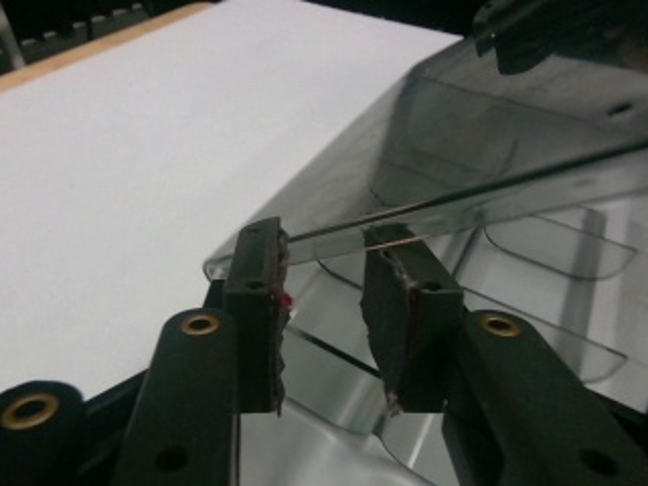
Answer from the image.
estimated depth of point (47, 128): 27.7 centimetres
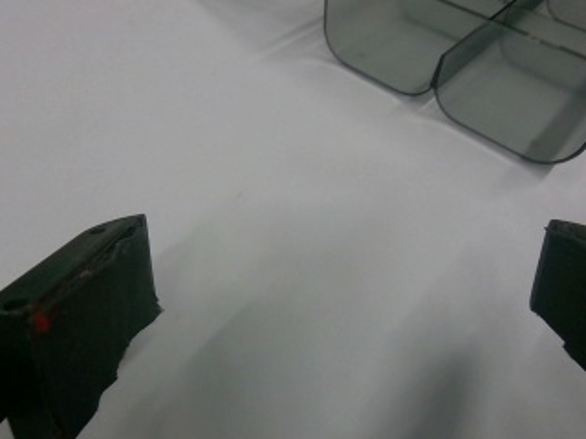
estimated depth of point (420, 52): 19.1 centimetres
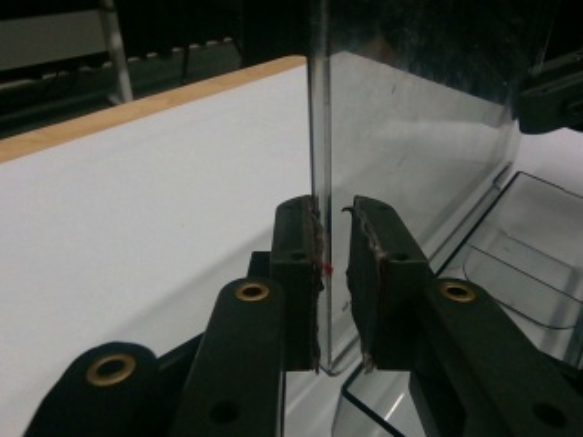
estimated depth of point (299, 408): 16.2 centimetres
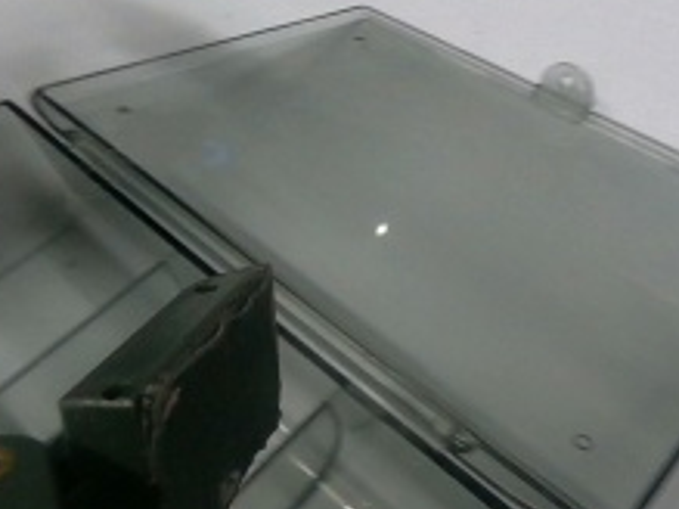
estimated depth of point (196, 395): 7.2 centimetres
